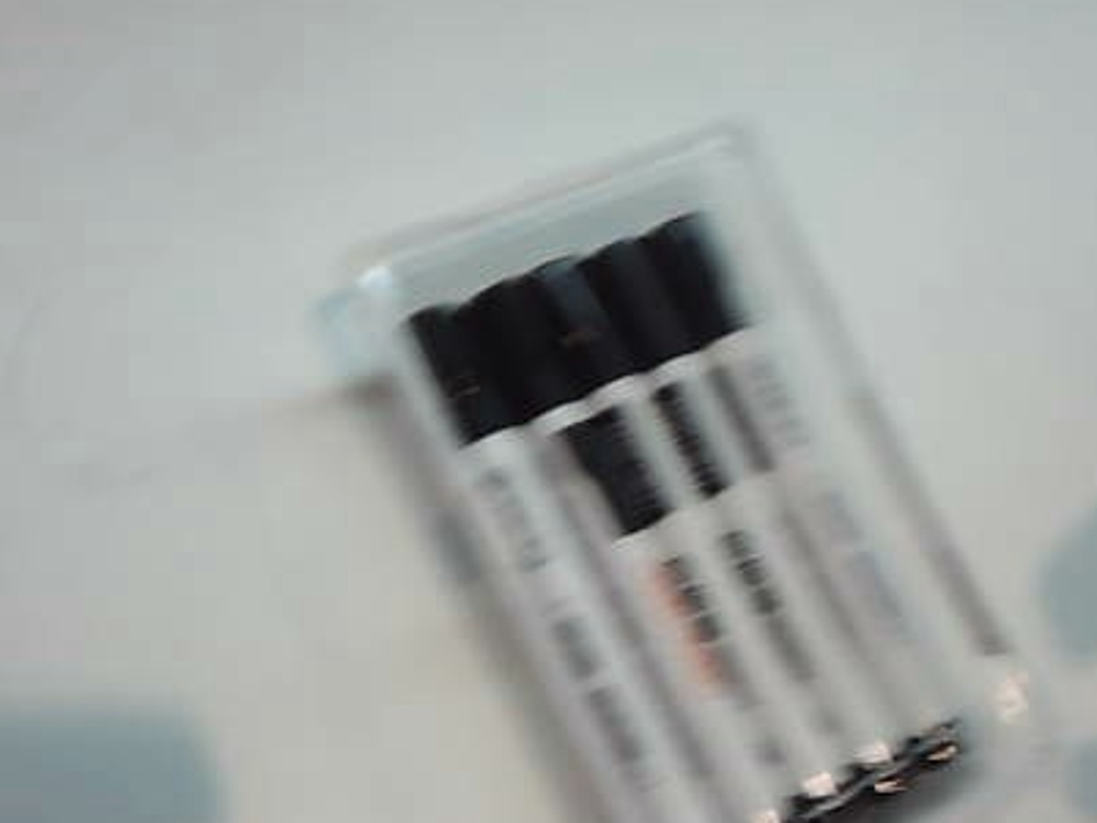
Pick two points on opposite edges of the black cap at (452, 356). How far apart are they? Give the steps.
Physical size ≈ 3.0 cm
Edges: (428, 307), (490, 432)
Apparent size = sqrt((490 - 428)^2 + (432 - 307)^2) = 140 px
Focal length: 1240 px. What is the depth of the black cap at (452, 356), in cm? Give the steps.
Depth = focal length * physical size / apparent size = 1240 * 3.0 / 140 = 26.6 cm
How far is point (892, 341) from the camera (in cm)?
32.4
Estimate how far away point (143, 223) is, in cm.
26.9
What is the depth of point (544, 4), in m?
0.312
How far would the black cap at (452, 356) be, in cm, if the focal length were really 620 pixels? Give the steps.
Depth = focal length * physical size / apparent size = 620 * 3.0 / 140 = 13.3 cm
